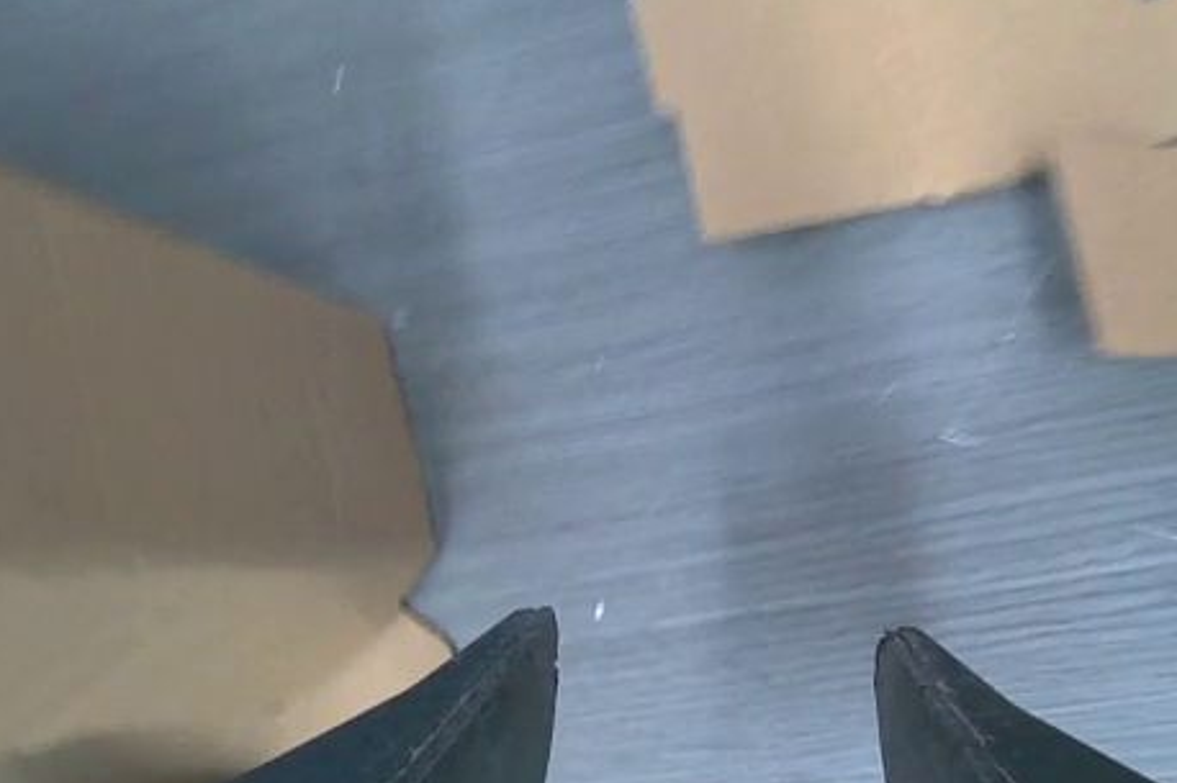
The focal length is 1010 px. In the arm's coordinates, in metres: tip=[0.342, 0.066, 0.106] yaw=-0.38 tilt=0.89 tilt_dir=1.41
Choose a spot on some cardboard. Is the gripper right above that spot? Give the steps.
Cardboard: pixel (857, 57)
Where the gripper would land: (819, 594)
Error right in the image ≈ 0.010 m
Error up in the image ≈ 0.117 m
Image right, in the arm's axes = (cos(yaw), sin(yaw)) = (cos(-0.38), sin(-0.38)) = (0.929, -0.371)
Image up, in the arm's axes = (-sin(yaw), cos(yaw)) = (0.371, 0.929)
Move = error right · image right + error up · image up = 0.010 · (0.929, -0.371) + 0.117 · (0.371, 0.929) = (0.053, 0.105) m
New position = tip + move = (0.342, 0.066) + (0.053, 0.105) = (0.395, 0.171) m
Distance to move = √(0.053² + 0.105²) = 0.118 m
Lined up (within 0.02 m)? 0.118 ≥ 0.02, so no
